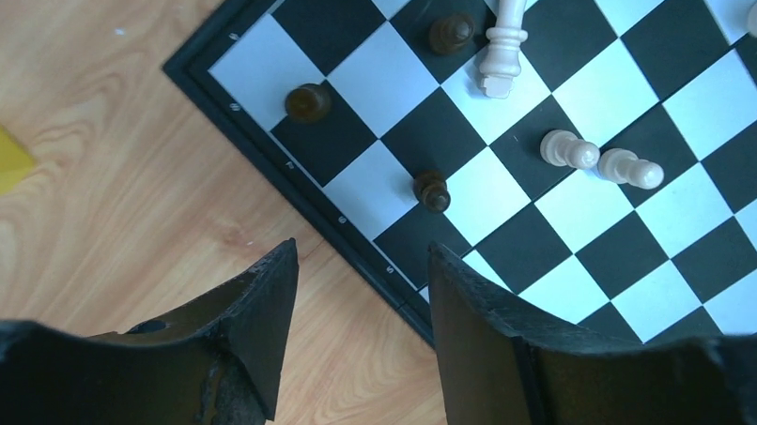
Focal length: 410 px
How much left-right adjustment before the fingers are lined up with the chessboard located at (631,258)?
Right: 5.3 inches.
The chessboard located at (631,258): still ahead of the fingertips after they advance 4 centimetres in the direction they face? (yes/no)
No.
